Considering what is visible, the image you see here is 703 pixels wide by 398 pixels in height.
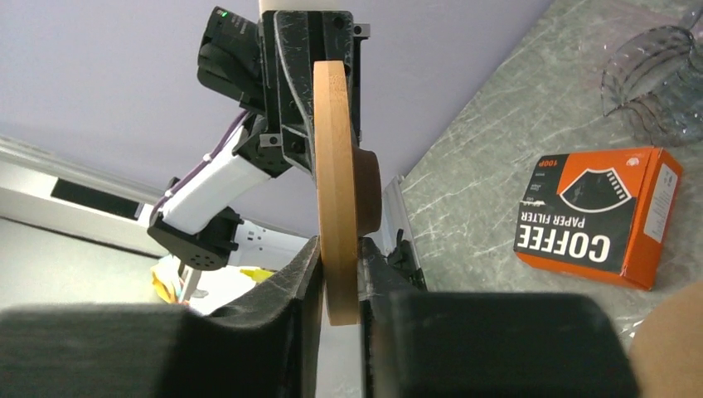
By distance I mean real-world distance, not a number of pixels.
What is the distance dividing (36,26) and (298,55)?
0.654 metres

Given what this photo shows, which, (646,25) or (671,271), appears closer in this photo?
(671,271)

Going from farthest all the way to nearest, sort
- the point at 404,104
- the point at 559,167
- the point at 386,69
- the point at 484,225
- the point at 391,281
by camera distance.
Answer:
the point at 404,104 > the point at 386,69 > the point at 484,225 > the point at 559,167 > the point at 391,281

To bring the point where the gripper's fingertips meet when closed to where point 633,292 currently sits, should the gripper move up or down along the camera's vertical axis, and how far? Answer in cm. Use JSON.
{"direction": "down", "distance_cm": 8.0}

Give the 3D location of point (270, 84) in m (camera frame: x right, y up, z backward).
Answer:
(-0.061, 0.079, -0.252)

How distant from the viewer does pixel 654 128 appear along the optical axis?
1.215 ft

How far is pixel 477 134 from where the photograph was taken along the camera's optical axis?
0.680 m

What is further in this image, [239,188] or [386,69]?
[386,69]

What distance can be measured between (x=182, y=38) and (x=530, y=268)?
0.677 metres

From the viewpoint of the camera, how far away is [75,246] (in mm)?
1719

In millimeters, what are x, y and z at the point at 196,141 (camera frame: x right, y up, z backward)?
(-346, 119, -766)

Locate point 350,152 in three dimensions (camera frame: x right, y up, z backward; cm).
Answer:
(-0.3, 1.5, -11.8)

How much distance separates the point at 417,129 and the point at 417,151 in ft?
0.192

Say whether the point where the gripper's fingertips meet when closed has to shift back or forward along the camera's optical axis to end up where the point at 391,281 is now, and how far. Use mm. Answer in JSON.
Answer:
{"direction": "back", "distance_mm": 57}

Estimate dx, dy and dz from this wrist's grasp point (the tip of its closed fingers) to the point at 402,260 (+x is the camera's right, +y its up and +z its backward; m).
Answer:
(0.094, -0.107, -0.563)

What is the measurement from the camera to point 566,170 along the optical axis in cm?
42.4

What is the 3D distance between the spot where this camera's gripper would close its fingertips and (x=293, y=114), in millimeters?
142

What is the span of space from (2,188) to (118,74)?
54.76 inches

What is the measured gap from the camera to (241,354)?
0.156ft

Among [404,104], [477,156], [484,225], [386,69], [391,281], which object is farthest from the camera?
[404,104]

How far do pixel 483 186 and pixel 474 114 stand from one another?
17.5cm

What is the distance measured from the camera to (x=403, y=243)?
742 mm

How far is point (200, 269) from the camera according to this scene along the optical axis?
0.544 m

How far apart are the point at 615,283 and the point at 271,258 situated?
0.453m

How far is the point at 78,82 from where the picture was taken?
0.670 meters

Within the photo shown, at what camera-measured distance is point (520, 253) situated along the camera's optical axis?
17.59 inches

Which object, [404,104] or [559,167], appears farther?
[404,104]
